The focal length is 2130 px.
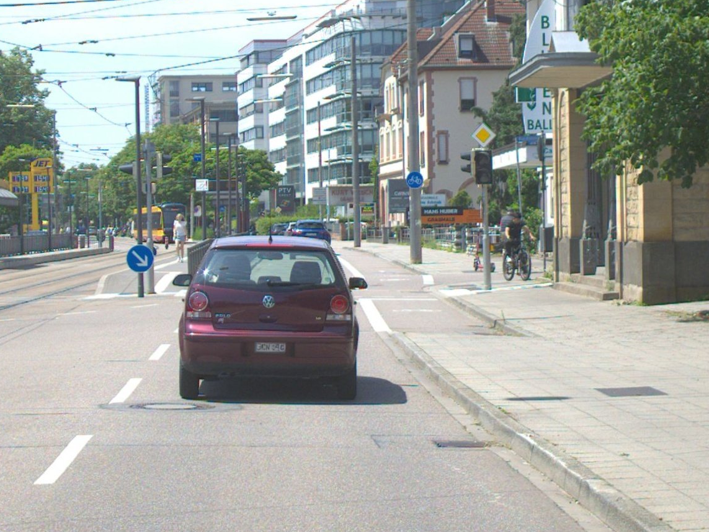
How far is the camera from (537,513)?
1170 centimetres

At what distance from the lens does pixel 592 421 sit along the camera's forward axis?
1604 centimetres

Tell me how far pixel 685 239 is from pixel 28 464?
22746 millimetres

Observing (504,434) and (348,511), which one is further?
(504,434)

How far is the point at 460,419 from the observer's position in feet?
57.8

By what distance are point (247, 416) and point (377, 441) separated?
1967 millimetres

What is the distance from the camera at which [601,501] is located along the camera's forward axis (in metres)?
12.0

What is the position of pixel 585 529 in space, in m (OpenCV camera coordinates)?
(1.21, 1.37, 11.21)

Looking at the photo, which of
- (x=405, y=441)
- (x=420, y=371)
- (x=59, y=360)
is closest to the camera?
(x=405, y=441)

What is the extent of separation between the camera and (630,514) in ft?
36.3

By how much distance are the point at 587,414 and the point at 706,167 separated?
44.7 ft

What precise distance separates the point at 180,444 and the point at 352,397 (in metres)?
4.30

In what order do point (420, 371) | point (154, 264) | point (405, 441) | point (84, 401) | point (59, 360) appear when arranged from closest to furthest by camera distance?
point (405, 441) < point (84, 401) < point (420, 371) < point (59, 360) < point (154, 264)

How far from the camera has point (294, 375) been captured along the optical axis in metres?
18.2

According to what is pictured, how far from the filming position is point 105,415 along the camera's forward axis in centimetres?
1731

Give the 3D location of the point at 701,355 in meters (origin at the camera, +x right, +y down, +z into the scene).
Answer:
(3.78, 0.96, 23.36)

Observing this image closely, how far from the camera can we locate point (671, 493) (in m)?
11.7

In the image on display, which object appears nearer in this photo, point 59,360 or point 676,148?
point 59,360

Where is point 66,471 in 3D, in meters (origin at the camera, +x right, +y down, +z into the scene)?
(-1.83, 1.29, 13.41)

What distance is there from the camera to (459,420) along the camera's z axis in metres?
17.4

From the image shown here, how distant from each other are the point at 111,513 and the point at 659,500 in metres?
2.93

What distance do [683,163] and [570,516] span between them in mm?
24213
